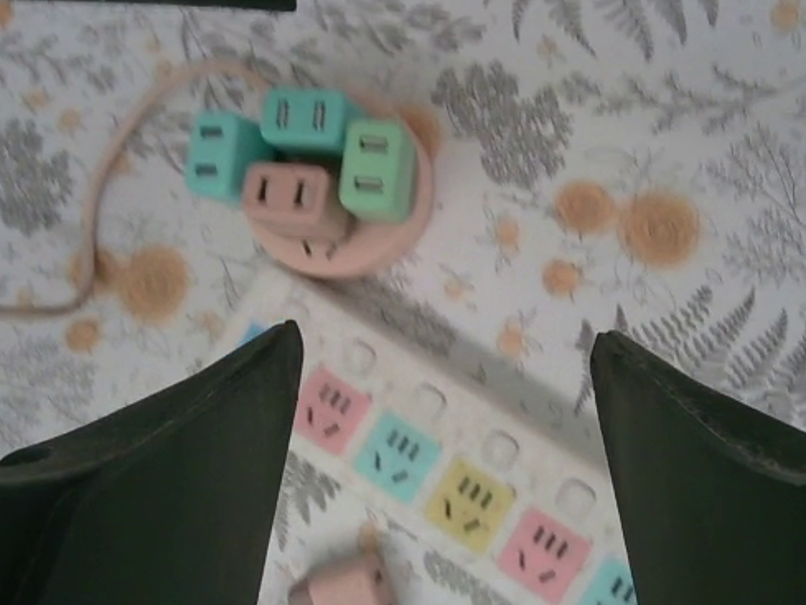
The vertical direction in the picture that takes the teal plug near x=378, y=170 to the socket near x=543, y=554 is down.
If the socket were picked up and set down at the teal plug, it would have traveled across the image to the left.
